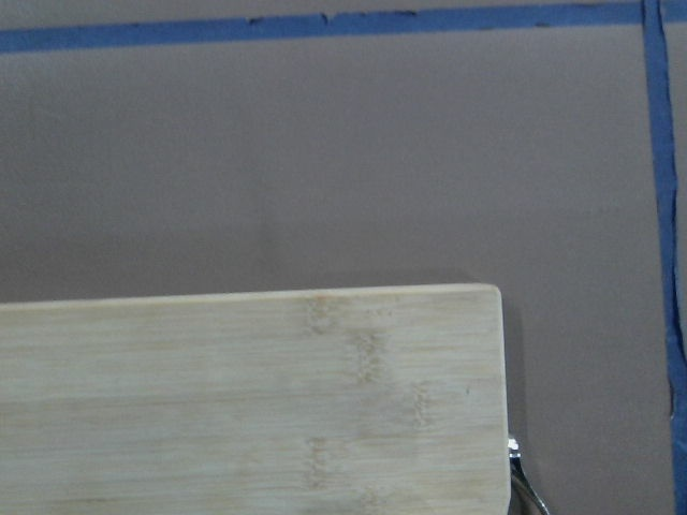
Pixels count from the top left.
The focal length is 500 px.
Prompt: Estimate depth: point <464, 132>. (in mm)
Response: about 208 mm

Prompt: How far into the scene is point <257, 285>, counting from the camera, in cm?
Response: about 20.3 cm

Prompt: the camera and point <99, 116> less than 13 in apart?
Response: yes

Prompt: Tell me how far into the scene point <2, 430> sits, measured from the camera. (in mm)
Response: about 185 mm

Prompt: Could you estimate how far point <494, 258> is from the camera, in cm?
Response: about 20.6 cm

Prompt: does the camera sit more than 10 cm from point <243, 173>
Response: yes

